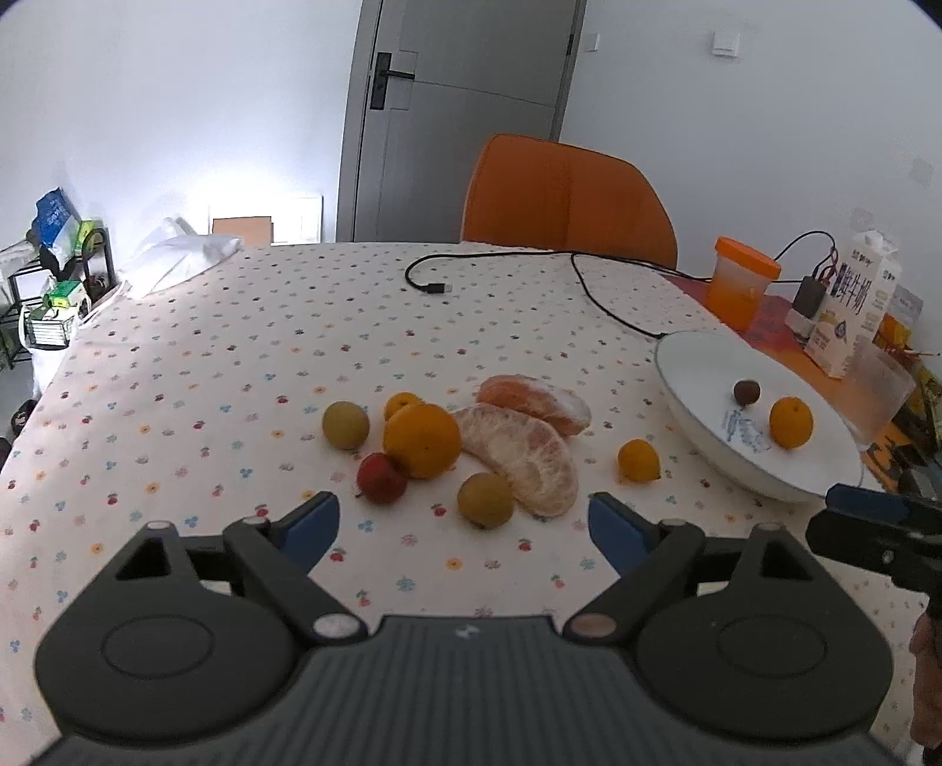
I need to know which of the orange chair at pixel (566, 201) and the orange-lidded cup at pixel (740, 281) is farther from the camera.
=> the orange chair
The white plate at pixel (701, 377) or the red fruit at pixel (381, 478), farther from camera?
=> the white plate
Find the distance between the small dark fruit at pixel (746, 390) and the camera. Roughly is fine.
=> approx. 32cm
